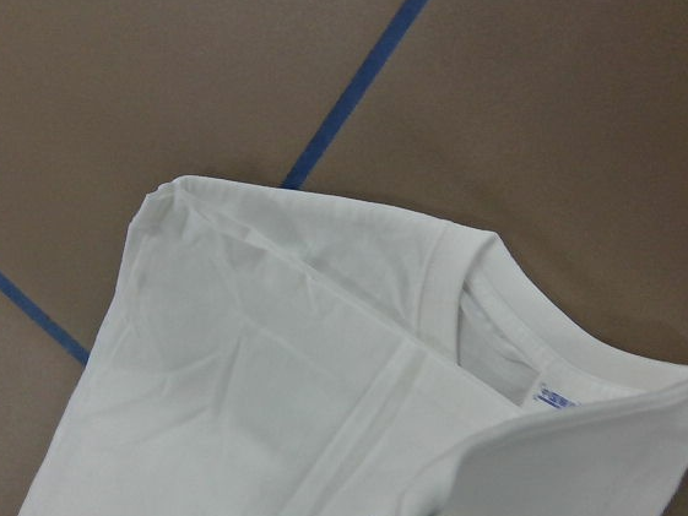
(1) Does the spot at pixel <256, 390> sit beyond the 600 mm mark from the camera?
A. Yes B. No
Solution: B.
(2) So how far is the spot at pixel <256, 390> from the spot at pixel <194, 425>?
A. 50 mm B. 19 mm C. 31 mm D. 80 mm
Solution: A.
(3) Range to the spot at pixel <687, 423>?
A. 108 mm B. 238 mm
Solution: B.
(4) So how far away from us is the spot at pixel <15, 70> in this picture?
A. 1589 mm B. 366 mm C. 763 mm D. 176 mm
Solution: B.
(5) Determine whether the spot at pixel <11, 432> is positioned at a distance of less than 900 mm from the camera.
A. Yes B. No
Solution: A.
(6) How far do you reckon the spot at pixel <687, 423> is from the spot at pixel <15, 70>?
A. 213 mm B. 424 mm
Solution: B.
(7) Looking at this photo, what's the depth of the spot at pixel <225, 425>?
A. 479 mm B. 340 mm
Solution: B.
(8) How much distance separates the camera from the spot at pixel <119, 481>?
A. 200 mm B. 369 mm
Solution: B.
